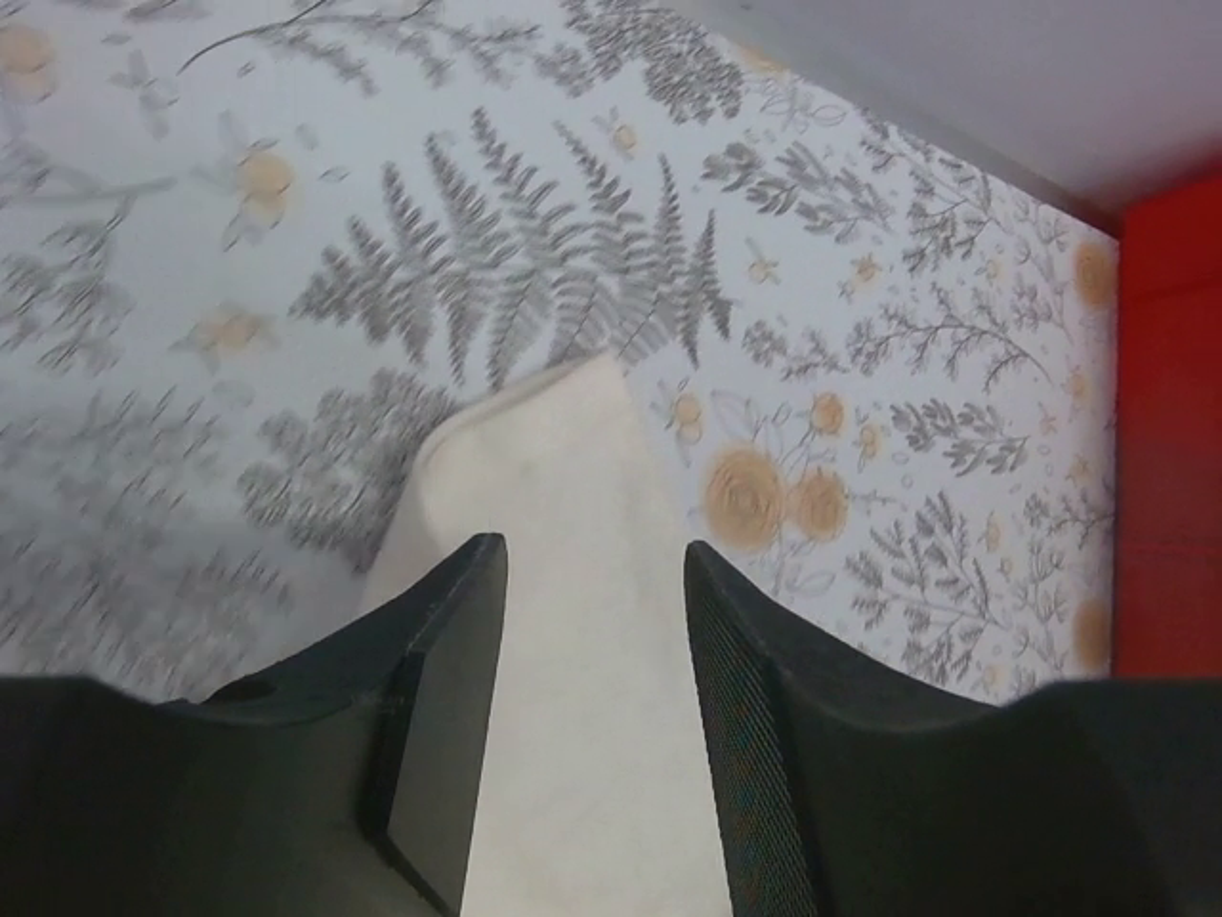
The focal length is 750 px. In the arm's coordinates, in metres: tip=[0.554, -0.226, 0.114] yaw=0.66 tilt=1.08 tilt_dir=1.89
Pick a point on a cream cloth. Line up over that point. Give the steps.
Cream cloth: pixel (596, 816)
Going straight down, the gripper lands at: (433, 551)
Offset right in the picture ≈ 0.060 m
Offset up in the picture ≈ -0.088 m
Picture right, in the arm's axes = (cos(yaw), sin(yaw)) = (cos(0.66), sin(0.66)) = (0.790, 0.613)
Picture up, in the arm's axes = (-sin(yaw), cos(yaw)) = (-0.613, 0.790)
Move = offset right * picture right + offset up * picture up = 0.060 * (0.790, 0.613) + (-0.088) * (-0.613, 0.790) = (0.101, -0.033) m
Goal = tip + move = (0.554, -0.226) + (0.101, -0.033) = (0.655, -0.259) m
Distance to move = sqrt(0.101^2 + (-0.033)^2) = 0.106 m
Already lined up (within 0.02 m)? 0.106 >= 0.02, so no
